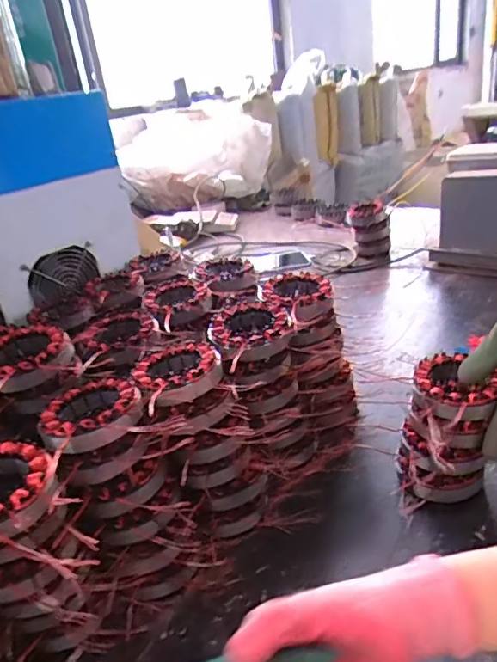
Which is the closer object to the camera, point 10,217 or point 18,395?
point 18,395

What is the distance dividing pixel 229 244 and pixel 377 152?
1459 millimetres

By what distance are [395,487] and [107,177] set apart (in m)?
0.593

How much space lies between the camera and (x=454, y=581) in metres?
0.306

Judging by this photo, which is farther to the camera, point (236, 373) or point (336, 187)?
point (336, 187)

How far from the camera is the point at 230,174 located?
174.3 cm

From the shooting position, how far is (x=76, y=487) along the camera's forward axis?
1.399 ft

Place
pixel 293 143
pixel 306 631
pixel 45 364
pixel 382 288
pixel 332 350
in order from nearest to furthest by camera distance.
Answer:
pixel 306 631 → pixel 45 364 → pixel 332 350 → pixel 382 288 → pixel 293 143

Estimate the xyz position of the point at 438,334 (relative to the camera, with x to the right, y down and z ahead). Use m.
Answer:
(0.313, 0.006, 0.822)

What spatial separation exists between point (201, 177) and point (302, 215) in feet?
1.464

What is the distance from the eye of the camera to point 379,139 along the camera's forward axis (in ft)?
8.428

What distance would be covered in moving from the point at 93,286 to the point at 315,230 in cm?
80.9

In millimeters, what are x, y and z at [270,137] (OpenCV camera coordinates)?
(85, -751, 1937)

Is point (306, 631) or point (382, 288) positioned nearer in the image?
point (306, 631)

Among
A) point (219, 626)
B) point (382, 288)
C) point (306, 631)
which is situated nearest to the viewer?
point (306, 631)

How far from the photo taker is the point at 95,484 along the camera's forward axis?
0.430m

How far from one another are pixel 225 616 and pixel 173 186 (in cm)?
158.0

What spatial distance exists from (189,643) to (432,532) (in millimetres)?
246

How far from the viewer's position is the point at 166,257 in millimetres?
819

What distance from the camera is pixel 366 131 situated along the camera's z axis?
2.576 m

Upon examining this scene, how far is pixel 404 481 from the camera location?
0.509 metres

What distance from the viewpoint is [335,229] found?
1.381m

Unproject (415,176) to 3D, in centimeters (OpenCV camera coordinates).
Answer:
(40.2, -37.1, 120.1)
